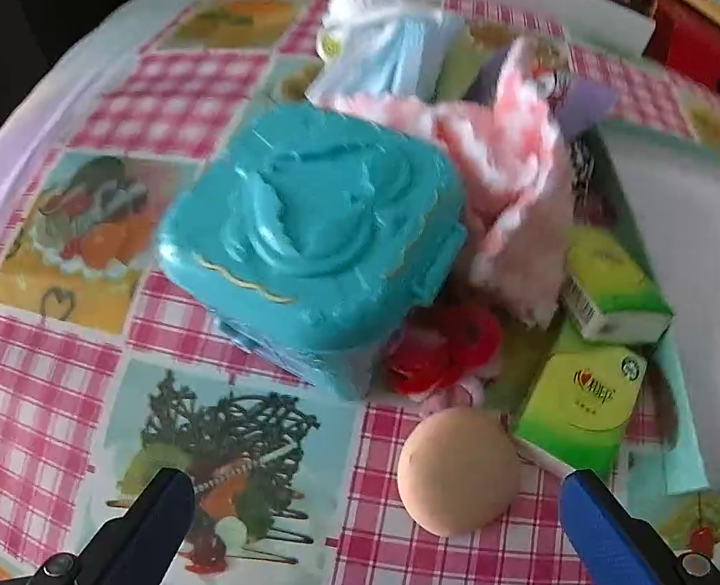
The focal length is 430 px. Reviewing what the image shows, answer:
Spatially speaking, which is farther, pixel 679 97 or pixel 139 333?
pixel 679 97

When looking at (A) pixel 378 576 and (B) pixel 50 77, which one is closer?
(A) pixel 378 576

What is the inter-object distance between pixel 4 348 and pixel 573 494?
288 millimetres

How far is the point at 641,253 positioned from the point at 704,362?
6.7 centimetres

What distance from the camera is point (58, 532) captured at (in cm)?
15.3

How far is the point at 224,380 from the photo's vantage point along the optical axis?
193 millimetres

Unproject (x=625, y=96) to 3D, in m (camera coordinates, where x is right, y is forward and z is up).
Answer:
(0.209, 0.276, 0.167)

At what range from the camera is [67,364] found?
0.192m

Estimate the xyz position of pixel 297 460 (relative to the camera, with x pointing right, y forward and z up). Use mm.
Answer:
(-28, 176, -73)

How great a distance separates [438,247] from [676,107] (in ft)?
1.093

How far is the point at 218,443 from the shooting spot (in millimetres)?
180

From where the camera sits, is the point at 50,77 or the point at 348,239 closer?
the point at 348,239

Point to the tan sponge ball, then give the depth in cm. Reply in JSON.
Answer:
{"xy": [459, 473], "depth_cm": 15.6}

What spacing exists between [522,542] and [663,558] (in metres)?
0.121

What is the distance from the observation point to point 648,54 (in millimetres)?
390

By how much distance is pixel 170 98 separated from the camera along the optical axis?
0.881 feet

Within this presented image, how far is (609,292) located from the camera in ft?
0.547

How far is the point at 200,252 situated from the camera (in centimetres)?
12.8
